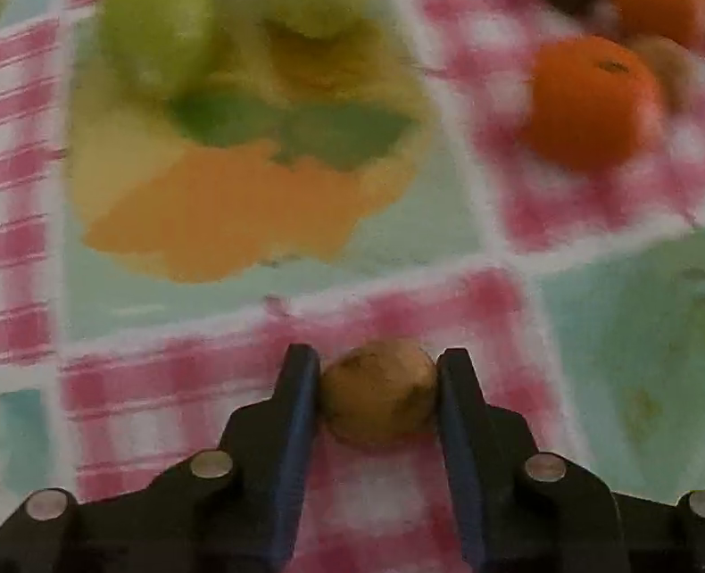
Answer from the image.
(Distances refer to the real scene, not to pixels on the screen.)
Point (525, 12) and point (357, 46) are 6 cm apart.
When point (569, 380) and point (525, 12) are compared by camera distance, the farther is point (525, 12).
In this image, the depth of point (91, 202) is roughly 14 cm.
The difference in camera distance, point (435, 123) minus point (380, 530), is 3 cm.
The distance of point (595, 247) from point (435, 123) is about 6 cm.
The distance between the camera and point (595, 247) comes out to 14 cm.
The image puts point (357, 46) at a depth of 16 cm.
